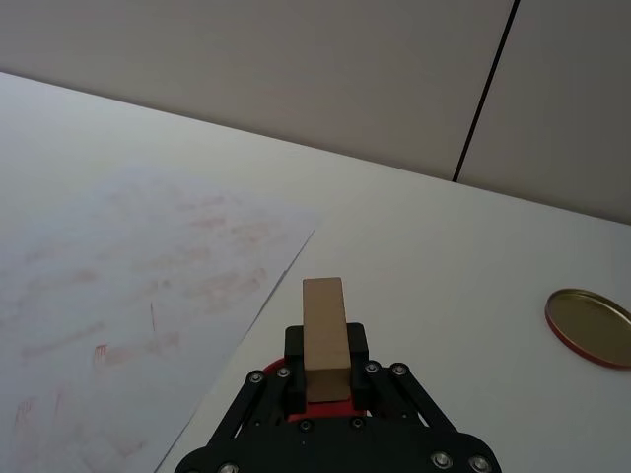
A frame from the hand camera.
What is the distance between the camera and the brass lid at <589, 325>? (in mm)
279 mm
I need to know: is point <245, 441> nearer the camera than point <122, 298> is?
yes
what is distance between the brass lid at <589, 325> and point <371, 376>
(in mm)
225 mm
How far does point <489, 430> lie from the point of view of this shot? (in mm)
219 mm
